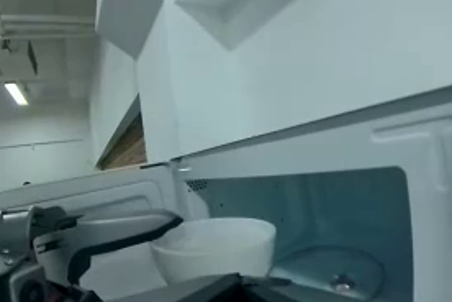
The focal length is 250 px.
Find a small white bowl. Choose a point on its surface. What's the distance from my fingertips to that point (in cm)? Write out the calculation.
Where the fingertips would meet: at (225, 271), depth ≈ 10.7 cm
Small white bowl: at (189, 240), depth ≈ 19.4 cm
Forward = object depth - fingertip depth = 19.4 - 10.7 = 8.7 cm
Right of the fingertips ≈ -3.5 cm
Down from the fingertips ≈ 1.7 cm
Total distance = sqrt(forward^2 + right^2 + down^2) = sqrt(8.7^2 + (-3.5)^2 + 1.7^2) = 9.5 cm
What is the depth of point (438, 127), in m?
0.091
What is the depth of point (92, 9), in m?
2.262
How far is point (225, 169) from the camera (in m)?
0.236
